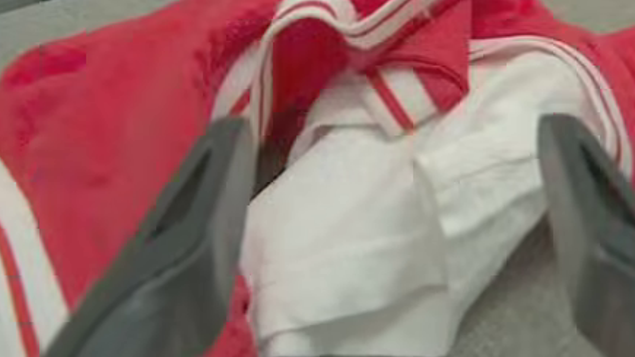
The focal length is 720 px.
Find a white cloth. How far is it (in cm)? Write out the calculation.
Location: (390, 219)
Endpoints: (299, 138), (501, 264)
Apparent size = sqrt((501 - 299)^2 + (264 - 138)^2) = 238 px
Actual size: about 6.9 cm
Distance = focal length * actual size / apparent size = 720 * 6.9 / 238 = 20.9 cm
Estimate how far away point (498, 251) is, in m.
0.19
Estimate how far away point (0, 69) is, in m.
0.31
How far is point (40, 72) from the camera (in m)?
0.24
